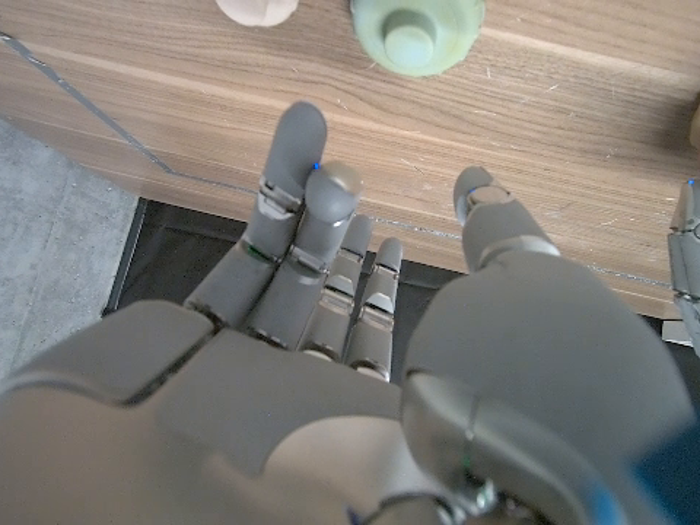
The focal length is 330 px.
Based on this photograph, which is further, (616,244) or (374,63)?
(616,244)

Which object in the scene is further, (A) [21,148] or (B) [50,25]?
(A) [21,148]

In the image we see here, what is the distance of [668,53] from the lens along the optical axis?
0.545ft

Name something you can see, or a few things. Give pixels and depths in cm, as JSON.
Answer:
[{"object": "green disk", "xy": [417, 29], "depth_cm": 15.4}]

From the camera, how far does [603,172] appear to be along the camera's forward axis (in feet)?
0.897

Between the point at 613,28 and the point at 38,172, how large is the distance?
0.770 meters

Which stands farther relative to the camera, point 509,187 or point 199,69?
point 509,187

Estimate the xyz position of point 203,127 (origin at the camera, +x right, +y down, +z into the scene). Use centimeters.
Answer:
(-16.0, -13.5, 35.8)

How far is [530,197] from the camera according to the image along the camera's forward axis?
1.131 ft

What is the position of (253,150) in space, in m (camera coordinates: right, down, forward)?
(-0.114, -0.120, 0.386)

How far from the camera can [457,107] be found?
237 millimetres

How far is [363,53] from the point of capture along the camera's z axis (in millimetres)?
209

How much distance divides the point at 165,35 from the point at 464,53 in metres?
0.206

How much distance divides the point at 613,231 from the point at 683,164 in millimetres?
151

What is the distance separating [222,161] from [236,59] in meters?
0.217

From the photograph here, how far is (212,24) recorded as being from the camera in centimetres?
21.5

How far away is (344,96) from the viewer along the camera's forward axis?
0.255 m

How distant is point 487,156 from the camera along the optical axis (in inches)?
11.33
